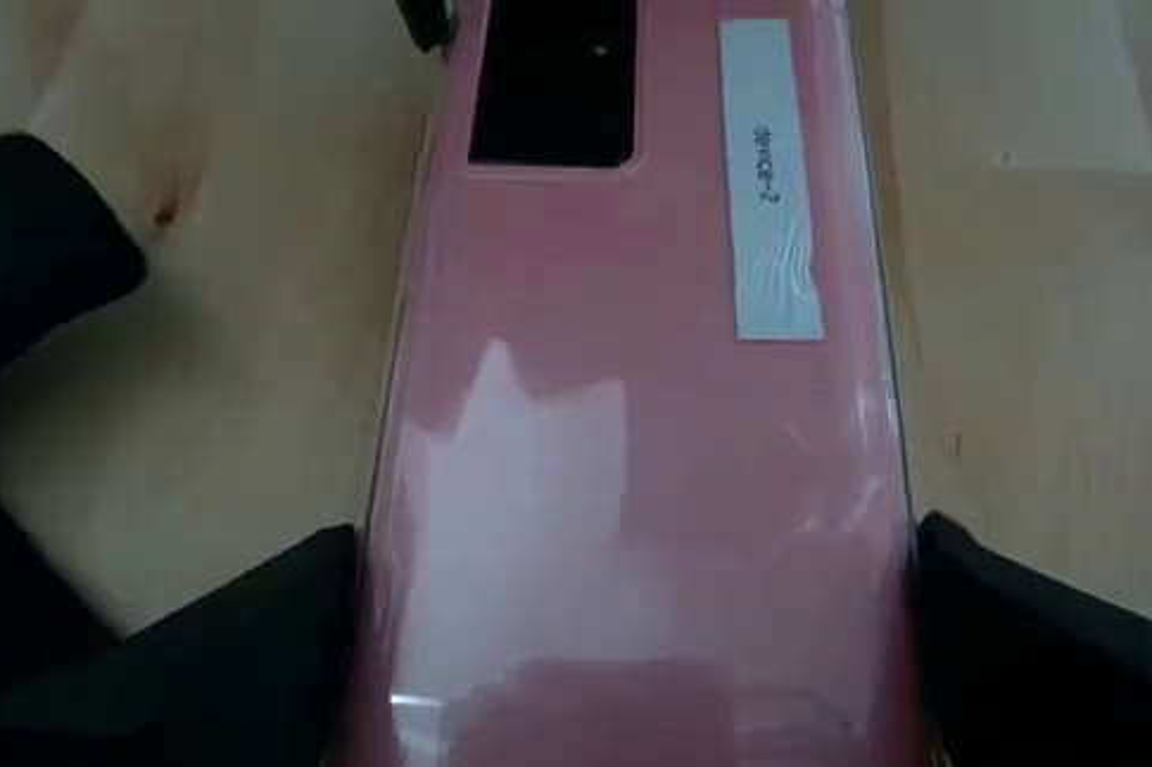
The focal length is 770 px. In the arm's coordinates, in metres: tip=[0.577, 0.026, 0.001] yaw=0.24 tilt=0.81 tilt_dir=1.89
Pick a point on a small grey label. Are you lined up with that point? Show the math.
Small grey label: pixel (777, 312)
Going straight down, the gripper lands at: (622, 561)
Error right in the picture ~ 0.022 m
Error up in the picture ~ 0.033 m
Picture right, in the arm's axes = (cos(yaw), sin(yaw)) = (cos(0.24), sin(0.24)) = (0.971, 0.238)
Picture up, in the arm's axes = (-sin(yaw), cos(yaw)) = (-0.238, 0.971)
Move = error right * picture right + error up * picture up = 0.022 * (0.971, 0.238) + 0.033 * (-0.238, 0.971) = (0.014, 0.037) m
New position = tip + move = (0.577, 0.026) + (0.014, 0.037) = (0.591, 0.063) m
Length of the move = sqrt(0.014**2 + 0.037**2) = 0.040 m
Lined up (within 0.02 m)? 0.040 >= 0.02, so no
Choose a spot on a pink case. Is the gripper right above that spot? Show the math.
Pink case: pixel (635, 692)
Going straight down, the gripper lands at: (622, 561)
Error right in the picture ~ 0.001 m
Error up in the picture ~ -0.019 m
Picture right, in the arm's axes = (cos(yaw), sin(yaw)) = (cos(0.24), sin(0.24)) = (0.971, 0.238)
Picture up, in the arm's axes = (-sin(yaw), cos(yaw)) = (-0.238, 0.971)
Move = error right * picture right + error up * picture up = 0.001 * (0.971, 0.238) + (-0.019) * (-0.238, 0.971) = (0.005, -0.018) m
New position = tip + move = (0.577, 0.026) + (0.005, -0.018) = (0.582, 0.008) m
Length of the move = sqrt(0.005**2 + (-0.018)**2) = 0.019 m
Lined up (within 0.02 m)? 0.019 < 0.02, so yes
